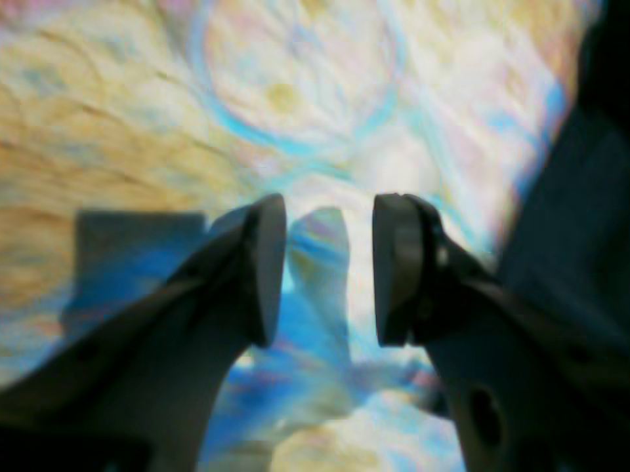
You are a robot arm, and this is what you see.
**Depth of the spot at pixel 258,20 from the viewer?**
6 in

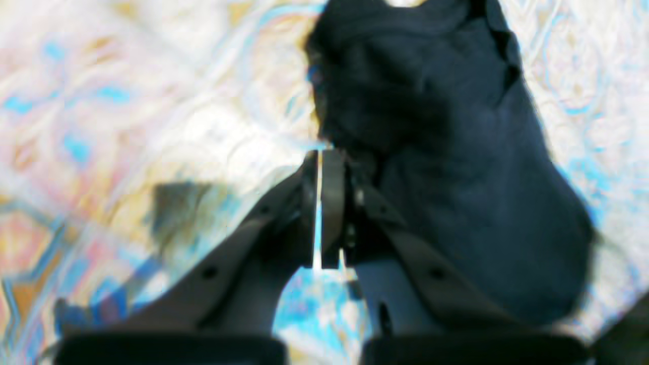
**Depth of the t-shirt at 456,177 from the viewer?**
8 in

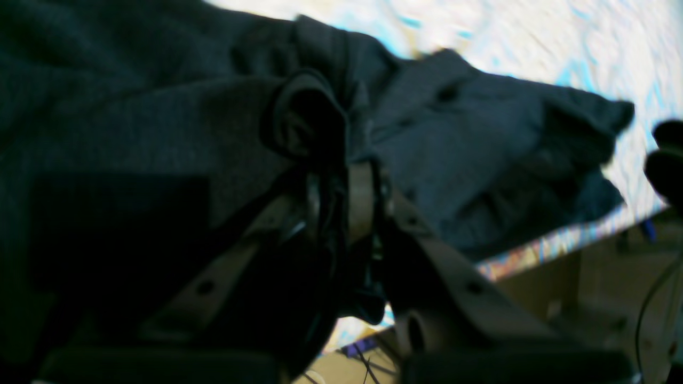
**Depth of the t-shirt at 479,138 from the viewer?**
8 in

